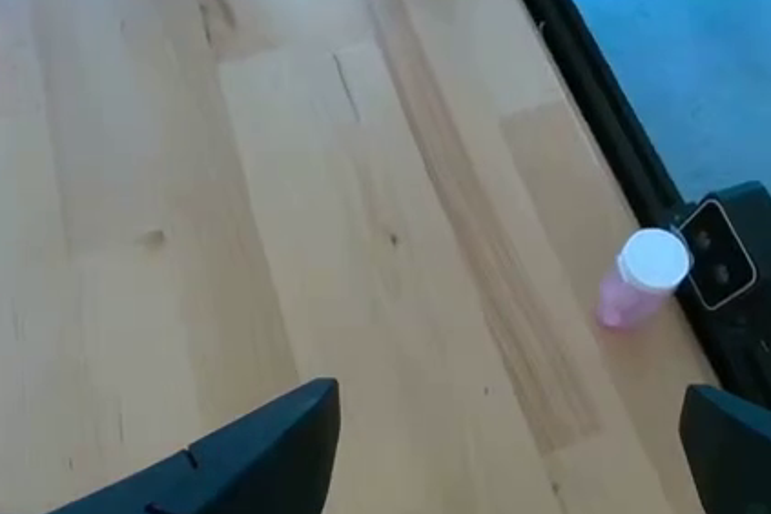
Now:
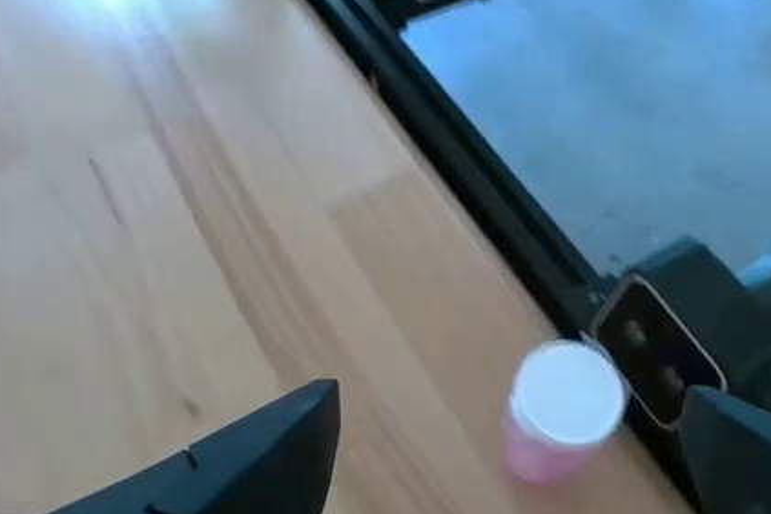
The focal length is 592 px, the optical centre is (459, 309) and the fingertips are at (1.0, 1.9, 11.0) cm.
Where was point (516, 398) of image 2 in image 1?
[623, 255]
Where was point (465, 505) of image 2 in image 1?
[565, 335]
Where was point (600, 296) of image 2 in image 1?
[682, 217]
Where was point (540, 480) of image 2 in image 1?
[618, 325]
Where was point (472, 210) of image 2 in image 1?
[600, 137]
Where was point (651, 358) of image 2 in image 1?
[711, 257]
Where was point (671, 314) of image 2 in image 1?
[732, 230]
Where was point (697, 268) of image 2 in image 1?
[757, 203]
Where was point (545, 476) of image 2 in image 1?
[622, 324]
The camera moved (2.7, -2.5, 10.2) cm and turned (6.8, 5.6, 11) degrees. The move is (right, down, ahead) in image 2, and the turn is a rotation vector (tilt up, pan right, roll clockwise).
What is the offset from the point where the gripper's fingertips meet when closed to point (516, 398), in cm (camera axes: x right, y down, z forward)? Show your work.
Match in image 1: (623, 255)
Lens distortion: small
With the camera's turn undone = (623, 255) rotated by (-6.8, -5.6, -11) degrees = (555, 301)
Shift in y = 301 - 398 = -97 px
Pixels from centre = 301 - 309 = -8 px
Depth = (focal length * move down - pixels from centre * move ahead) / shift = (592 * (-2.5) - (-8) * 10.2) / (-97) = (-1480 - (-81.6)) / (-97) = -1398.4 / (-97) = 14.4 cm
Right of the camera = (x - centre x) * depth / focal length = (516 - 459) * 14.4 / 592 = 1.4 cm
Down from the camera = (y - centre y) * depth / focal length = (398 - 309) * 14.4 / 592 = 2.2 cm
From the fingertips = (right, down, depth) - fingertips = (1.4, 2.2, 14.4) - (1.0, 1.9, 11.0) = (0.4, 0.3, 3.4) cm
Would the fingertips close on that exact spot? no
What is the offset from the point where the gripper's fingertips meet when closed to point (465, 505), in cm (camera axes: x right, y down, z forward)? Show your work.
Match in image 1: (565, 335)
Lens distortion: small
With the camera's turn undone = (565, 335) rotated by (-6.8, -5.6, -11) degrees = (517, 390)
Shift in y = 390 - 505 = -115 px
Pixels from centre = 390 - 309 = 81 px
Depth = (focal length * move down - pixels from centre * move ahead) / shift = (592 * (-2.5) - 81 * 10.2) / (-115) = (-1480 - 826.2) / (-115) = -2306.2 / (-115) = 20.1 cm
Right of the camera = (x - centre x) * depth / focal length = (465 - 459) * 20.1 / 592 = 0.2 cm
Down from the camera = (y - centre y) * depth / focal length = (505 - 309) * 20.1 / 592 = 6.7 cm
From the fingertips = (right, down, depth) - fingertips = (0.2, 6.7, 20.1) - (1.0, 1.9, 11.0) = (-0.8, 4.8, 9.1) cm
Would the fingertips close on that exact spot? no
